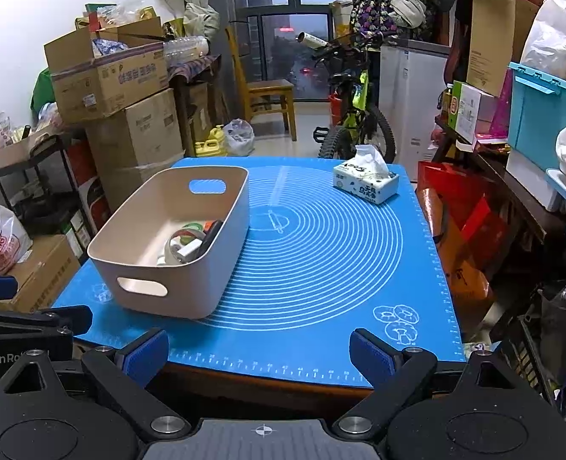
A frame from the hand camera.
What margin of depth does the bicycle at x=355, y=118 have over the surface at x=345, y=301? Tell me briefly.
Answer: 78.8 cm.
Order the surface at x=327, y=29 and the surface at x=218, y=7 by distance to the camera: which is closest? Tell me briefly.
Answer: Closer: the surface at x=218, y=7
depth of the surface at x=326, y=140
Tell me briefly.
Answer: Close to 99.4 cm.
Tell me the distance between the camera and the surface at x=505, y=288. Tell me briefly.
Answer: About 83.1 cm.
what is distance of the surface at x=190, y=218 to the camera
Tell me briefly.
Answer: Somewhere near 66.1 cm.
How far from the bicycle at x=355, y=118 is the surface at x=345, y=301? Answer in a sentence.
Answer: It's about 99.7 cm.
distance from camera to the surface at x=322, y=136? Tell me briefly.
Answer: Depth: 136.7 cm.
